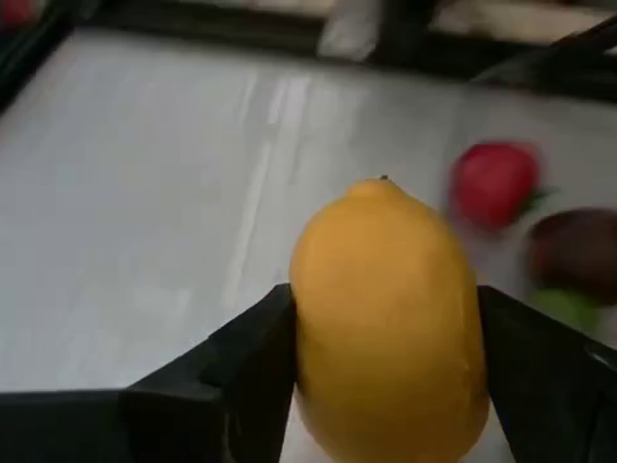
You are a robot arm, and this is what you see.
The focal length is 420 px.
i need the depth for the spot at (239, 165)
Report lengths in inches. 14.5 inches
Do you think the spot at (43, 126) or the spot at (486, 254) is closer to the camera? the spot at (486, 254)
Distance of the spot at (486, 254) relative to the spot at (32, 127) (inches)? 16.0 inches
